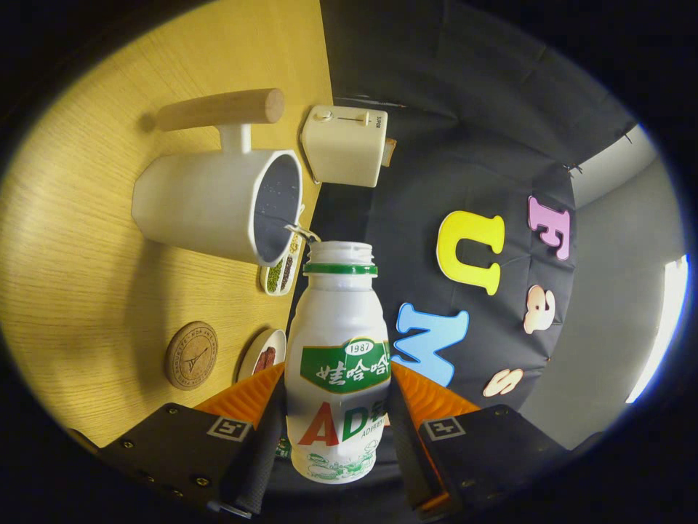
Question: How far from the camera would you say the spot at <204, 256> is? Use a full sentence.
Answer: The spot at <204, 256> is at a depth of 193 mm.

Question: How far does the camera sit from the spot at <366, 110>? Use a full sentence.
Answer: The spot at <366, 110> is at a depth of 389 mm.

Question: Estimate how far from the lens the white cup at <218, 204> is. Use a full sentence.
Answer: Relative to the camera, the white cup at <218, 204> sits at a depth of 90 mm.

Question: Roughly how far is the spot at <204, 256> from the cream toaster at <345, 145> in the actual scene? Use a full sentence.
Answer: Between the spot at <204, 256> and the cream toaster at <345, 145>, the distance is 340 mm.

Question: Could you estimate how far the wooden handle at <222, 109> is from the camera? Use a full sentence.
Answer: The estimated depth of the wooden handle at <222, 109> from the camera is 67 mm.

Question: Give me the range from the camera to the bottle at <339, 364>. Use a full sentence.
Answer: The distance from the camera to the bottle at <339, 364> is 92 mm.

Question: how far is the round coaster at <191, 355> from the wooden handle at <222, 109> in real life
Use a full sentence.
Answer: The distance of the wooden handle at <222, 109> from the round coaster at <191, 355> is about 216 mm.

Question: I'd like the distance from the camera to the cream toaster at <345, 145>. Use a full sentence.
Answer: The photo places the cream toaster at <345, 145> at a depth of 395 mm.

